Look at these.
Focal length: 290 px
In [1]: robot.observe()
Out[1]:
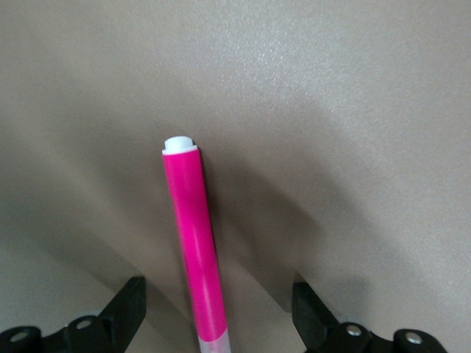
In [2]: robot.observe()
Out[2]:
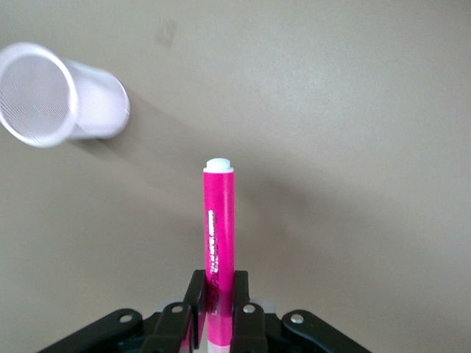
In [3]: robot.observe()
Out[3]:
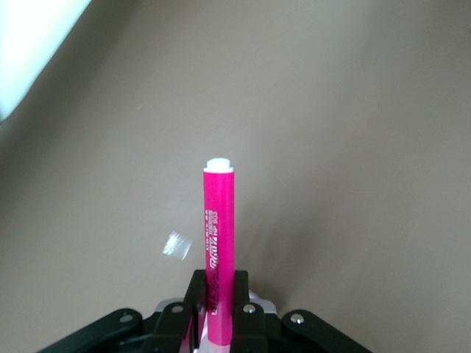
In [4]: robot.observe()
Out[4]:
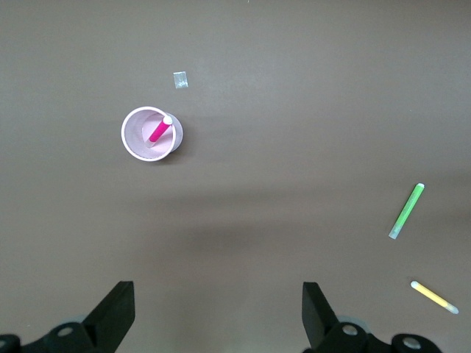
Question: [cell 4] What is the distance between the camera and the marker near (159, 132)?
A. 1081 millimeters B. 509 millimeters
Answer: B

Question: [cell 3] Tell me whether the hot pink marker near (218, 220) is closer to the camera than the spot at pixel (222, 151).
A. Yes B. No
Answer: A

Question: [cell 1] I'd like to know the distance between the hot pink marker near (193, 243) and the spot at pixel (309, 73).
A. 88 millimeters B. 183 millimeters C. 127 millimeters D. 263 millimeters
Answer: A

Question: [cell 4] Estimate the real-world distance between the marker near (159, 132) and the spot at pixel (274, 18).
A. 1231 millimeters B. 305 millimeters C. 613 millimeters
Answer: B

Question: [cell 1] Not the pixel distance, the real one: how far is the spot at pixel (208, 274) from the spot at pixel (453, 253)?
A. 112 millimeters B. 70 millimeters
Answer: A

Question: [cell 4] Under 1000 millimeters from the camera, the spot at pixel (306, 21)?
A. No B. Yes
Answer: B

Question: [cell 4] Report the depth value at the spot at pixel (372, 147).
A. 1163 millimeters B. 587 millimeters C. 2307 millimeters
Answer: B

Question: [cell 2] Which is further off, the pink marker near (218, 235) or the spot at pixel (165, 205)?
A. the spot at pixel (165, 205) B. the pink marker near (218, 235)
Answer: A

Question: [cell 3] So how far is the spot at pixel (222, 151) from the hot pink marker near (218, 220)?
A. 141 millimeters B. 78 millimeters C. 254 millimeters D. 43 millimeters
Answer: C

